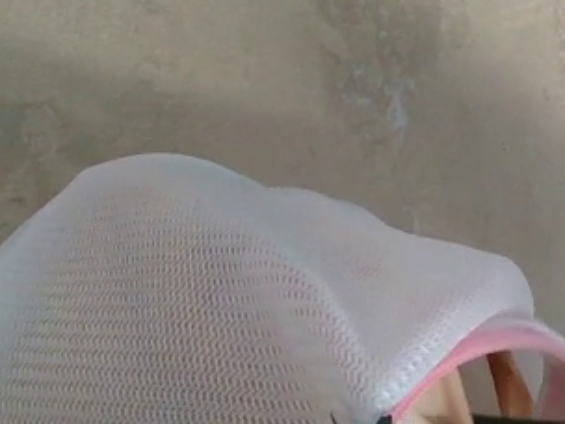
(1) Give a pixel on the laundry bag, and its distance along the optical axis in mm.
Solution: x=132, y=391, 115 millimeters
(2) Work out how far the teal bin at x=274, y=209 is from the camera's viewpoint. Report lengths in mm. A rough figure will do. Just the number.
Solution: no teal bin in view
